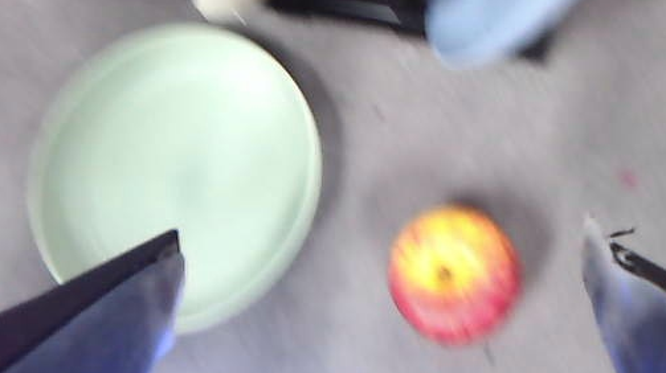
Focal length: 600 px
From the camera's own point of view, is the apple toward its left or right? -> right
If the apple were slid sideways to the nearer side edge of the photo, which edge would it reach, right or left? -> right
